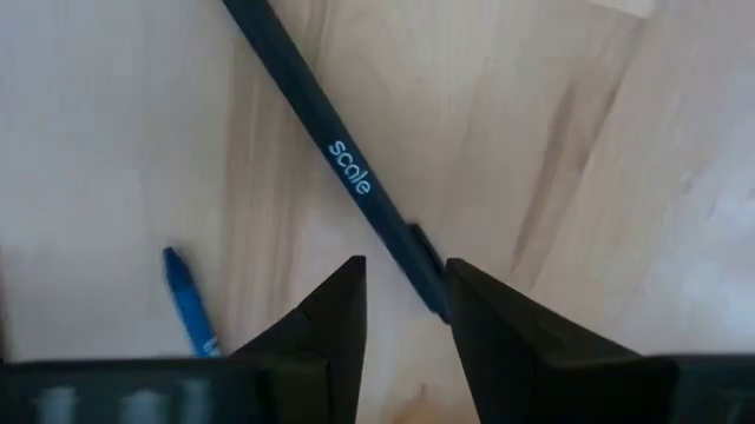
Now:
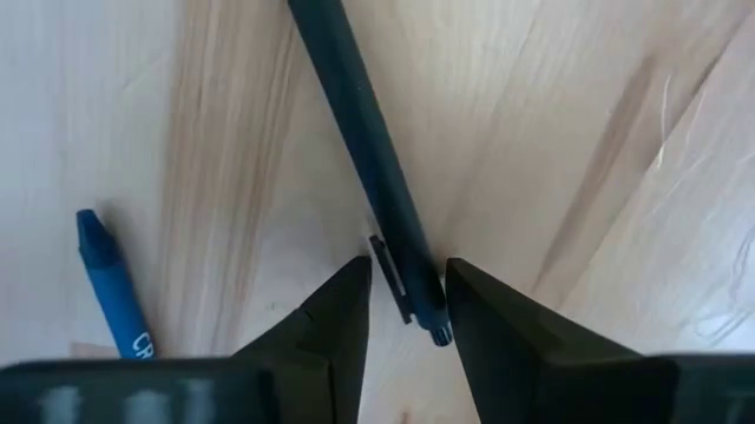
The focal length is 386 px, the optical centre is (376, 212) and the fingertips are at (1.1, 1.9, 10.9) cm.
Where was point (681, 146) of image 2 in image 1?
[605, 149]
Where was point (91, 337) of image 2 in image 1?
[172, 344]
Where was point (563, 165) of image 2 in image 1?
[519, 167]
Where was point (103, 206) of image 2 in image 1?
[179, 244]
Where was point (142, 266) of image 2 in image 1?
[209, 287]
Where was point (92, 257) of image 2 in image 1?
[175, 283]
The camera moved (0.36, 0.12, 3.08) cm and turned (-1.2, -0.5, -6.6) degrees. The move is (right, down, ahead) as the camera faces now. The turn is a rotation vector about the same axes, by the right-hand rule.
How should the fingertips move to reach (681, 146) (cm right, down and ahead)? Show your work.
In image 1: (605, 149)
Lens distortion: small
Without the rotation = (605, 149) rotated by (1.2, 0.5, 6.6) degrees = (617, 168)
Disparity in x = 617 - 681 = -64 px
Pixels from centre = 617 - 376 = 241 px
Depth = (focal length · move right - pixels from centre · move ahead) / disparity = (386 · 0.36 - 241 · 3.08) / (-64) = (138.96 - 742.28) / (-64) = -603.32 / (-64) = 9.4 cm
Right of the camera = (x - centre x) · depth / focal length = (681 - 376) · 9.4 / 386 = 7.4 cm
Down from the camera = (y - centre y) · depth / focal length = (146 - 212) · 9.4 / 386 = -1.6 cm
From the fingertips = (right, down, depth) - fingertips = (7.4, -1.6, 9.4) - (1.1, 1.9, 10.9) = (6.3, -3.5, -1.5) cm
If I closed now, would that point be between the fingertips? no
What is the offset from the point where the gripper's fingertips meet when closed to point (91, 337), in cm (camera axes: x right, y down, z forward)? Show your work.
In image 1: (172, 344)
Lens distortion: small
Without the rotation = (172, 344) rotated by (1.2, 0.5, 6.6) degrees = (164, 311)
Disparity in x = 164 - 91 = 73 px
Pixels from centre = 164 - 376 = -212 px
Depth = (focal length · move right - pixels from centre · move ahead) / disparity = (386 · 0.36 - (-212) · 3.08) / 73 = (138.96 - (-652.96)) / 73 = 791.92 / 73 = 10.8 cm
Right of the camera ≈ -8.1 cm
Down from the camera ≈ 3.6 cm
From the fingertips = (right, down, depth) - fingertips = (-8.1, 3.6, 10.8) - (1.1, 1.9, 10.9) = (-9.2, 1.7, -0.1) cm
If I closed now, would that point be between the fingertips? no
